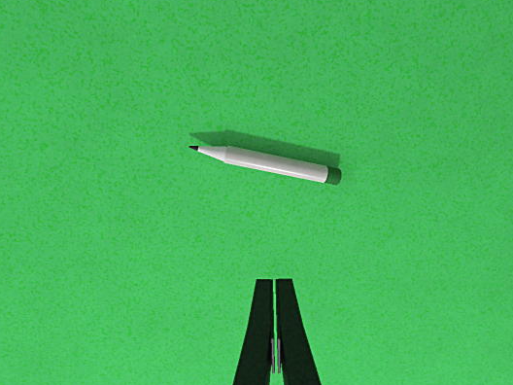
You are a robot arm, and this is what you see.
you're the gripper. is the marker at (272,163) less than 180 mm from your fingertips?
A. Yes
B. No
A.
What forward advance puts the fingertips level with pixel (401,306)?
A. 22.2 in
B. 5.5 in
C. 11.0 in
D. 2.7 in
B.
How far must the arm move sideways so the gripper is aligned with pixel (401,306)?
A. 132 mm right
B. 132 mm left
A.
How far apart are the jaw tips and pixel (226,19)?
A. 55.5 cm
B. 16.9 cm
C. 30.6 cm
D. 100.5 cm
B.
